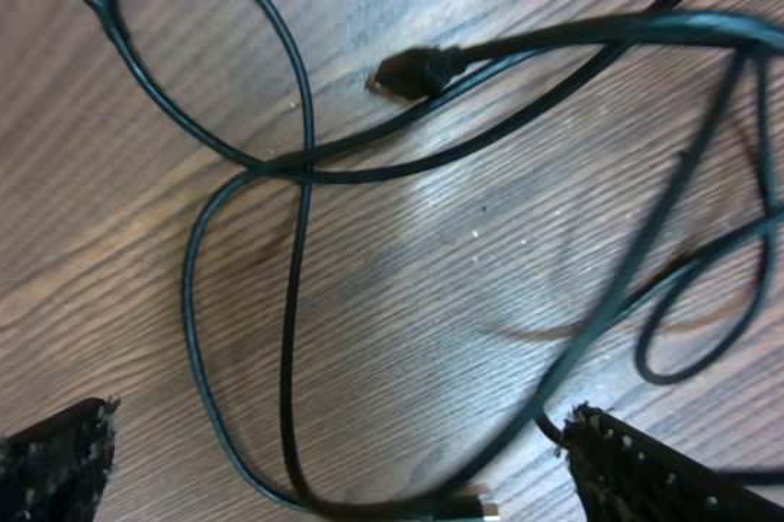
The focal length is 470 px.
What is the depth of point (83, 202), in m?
0.193
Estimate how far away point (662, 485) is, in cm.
7.0
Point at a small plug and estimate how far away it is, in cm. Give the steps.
Position in the image: (413, 74)
Edge pixels: (375, 73), (460, 73)
Span in the image = 460 - 375 = 85 px
True span ≈ 3.2 cm
Depth = focal length * true span / span in the image = 470 * 3.2 / 85 = 17.7 cm
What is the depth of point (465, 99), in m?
0.176
